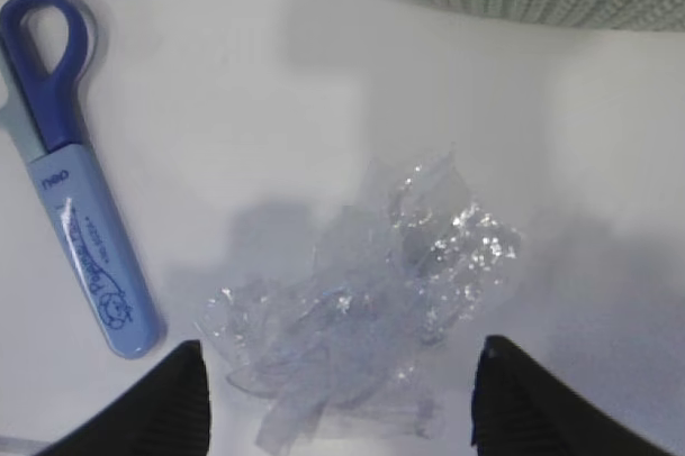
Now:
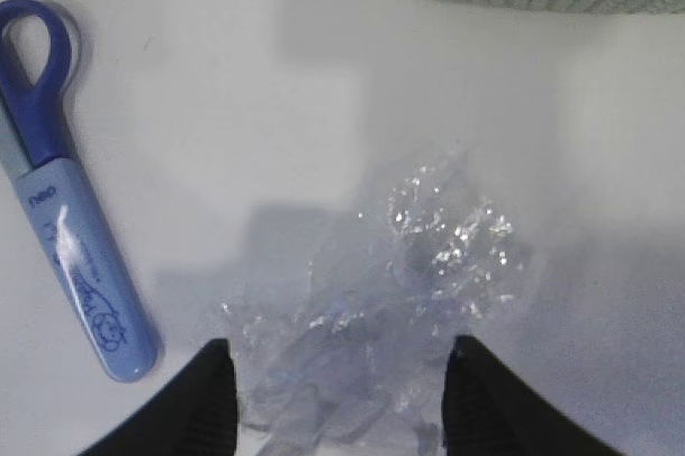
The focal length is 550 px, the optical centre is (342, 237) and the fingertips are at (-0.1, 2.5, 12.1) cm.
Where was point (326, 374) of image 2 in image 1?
[329, 347]
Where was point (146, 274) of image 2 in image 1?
[152, 258]
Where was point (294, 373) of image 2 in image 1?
[299, 345]
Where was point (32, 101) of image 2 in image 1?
[48, 88]
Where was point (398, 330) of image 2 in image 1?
[397, 310]
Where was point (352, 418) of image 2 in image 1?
[355, 386]
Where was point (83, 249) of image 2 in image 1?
[93, 231]
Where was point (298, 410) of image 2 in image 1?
[303, 378]
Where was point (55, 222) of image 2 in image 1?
[67, 205]
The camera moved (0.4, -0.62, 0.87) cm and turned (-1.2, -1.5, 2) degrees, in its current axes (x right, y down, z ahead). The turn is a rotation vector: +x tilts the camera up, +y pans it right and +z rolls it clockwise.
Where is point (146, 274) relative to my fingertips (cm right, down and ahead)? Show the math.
Match in image 1: (152, 258)
Lens distortion: small
With the camera's turn undone = (152, 258) rotated by (1.2, 1.5, -2) degrees = (169, 253)
Shift in x = 169 - 146 = 23 px
Pixels from centre = 169 - 342 = -173 px
Depth = (focal length * move right - pixels from centre * move ahead) / shift = (550 * 0.4 - (-173) * 0.87) / 23 = (220 - (-150.51)) / 23 = 370.51 / 23 = 16.1 cm
Right of the camera = (x - centre x) * depth / focal length = (146 - 342) * 16.1 / 550 = -5.7 cm
Down from the camera = (y - centre y) * depth / focal length = (274 - 237) * 16.1 / 550 = 1.1 cm
Offset = (right, down, depth) - fingertips = (-5.7, 1.1, 16.1) - (-0.1, 2.5, 12.1) = (-5.6, -1.4, 4.0) cm
Between the fingers? no
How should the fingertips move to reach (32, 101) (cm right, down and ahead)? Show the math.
Match in image 1: (48, 88)
Lens distortion: small
With the camera's turn undone = (48, 88) rotated by (1.2, 1.5, -2) degrees = (60, 88)
Shift in x = 60 - 32 = 28 px
Pixels from centre = 60 - 342 = -282 px
Depth = (focal length * move right - pixels from centre * move ahead) / shift = (550 * 0.4 - (-282) * 0.87) / 28 = (220 - (-245.34)) / 28 = 465.34 / 28 = 16.6 cm
Right of the camera = (x - centre x) * depth / focal length = (32 - 342) * 16.6 / 550 = -9.4 cm
Down from the camera = (y - centre y) * depth / focal length = (101 - 237) * 16.6 / 550 = -4.1 cm
Offset = (right, down, depth) - fingertips = (-9.4, -4.1, 16.6) - (-0.1, 2.5, 12.1) = (-9.3, -6.6, 4.5) cm
Between the fingers? no
